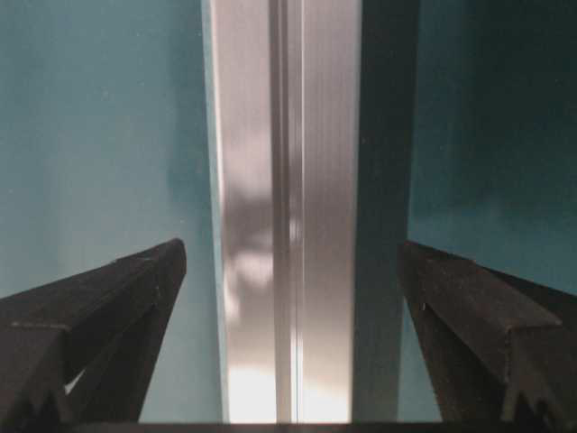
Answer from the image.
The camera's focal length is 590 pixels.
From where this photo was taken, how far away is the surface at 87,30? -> about 16.8 cm
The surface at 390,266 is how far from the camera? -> about 18.7 cm
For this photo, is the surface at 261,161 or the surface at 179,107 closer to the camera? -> the surface at 261,161
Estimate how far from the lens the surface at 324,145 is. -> about 11.4 cm
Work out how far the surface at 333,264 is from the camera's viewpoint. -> about 12.1 cm
